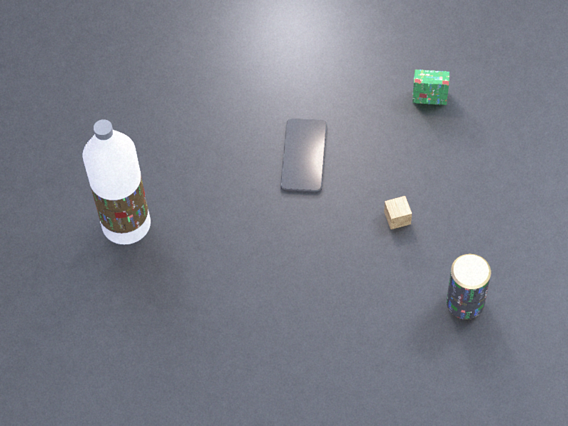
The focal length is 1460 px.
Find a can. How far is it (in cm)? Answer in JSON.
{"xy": [468, 286], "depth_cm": 241.1}
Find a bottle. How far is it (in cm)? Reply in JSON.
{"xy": [116, 184], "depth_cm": 243.4}
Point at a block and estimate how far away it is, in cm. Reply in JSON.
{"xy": [397, 212], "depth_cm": 258.1}
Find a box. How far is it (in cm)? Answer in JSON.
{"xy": [431, 86], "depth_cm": 269.3}
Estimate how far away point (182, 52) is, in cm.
281.8
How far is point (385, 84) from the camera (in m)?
2.766
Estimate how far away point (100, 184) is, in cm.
243.7
